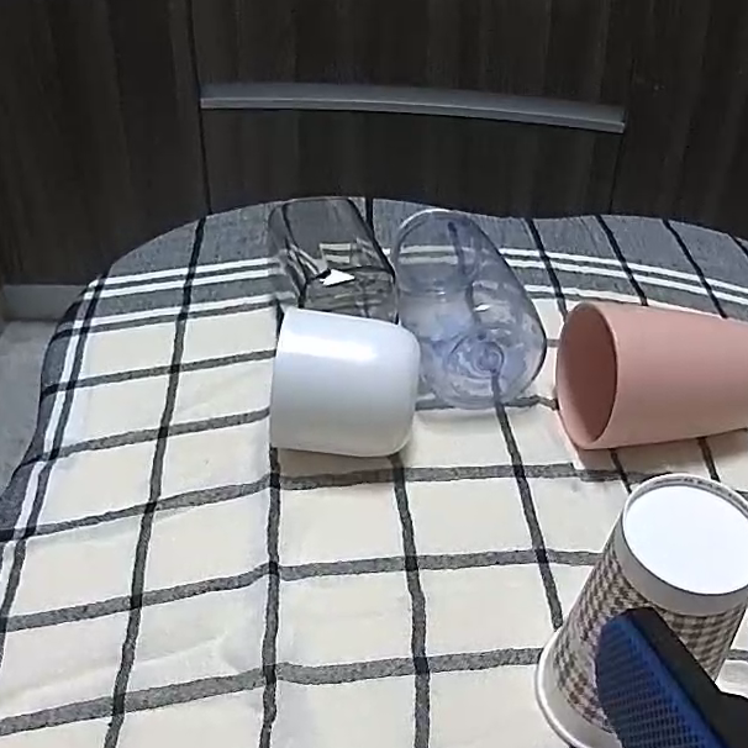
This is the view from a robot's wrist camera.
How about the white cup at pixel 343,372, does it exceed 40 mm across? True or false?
true
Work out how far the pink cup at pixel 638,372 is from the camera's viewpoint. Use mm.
The distance from the camera to the pink cup at pixel 638,372 is 324 mm.
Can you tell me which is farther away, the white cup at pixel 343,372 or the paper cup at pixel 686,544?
Comparing the paper cup at pixel 686,544 and the white cup at pixel 343,372, the more distant object is the white cup.
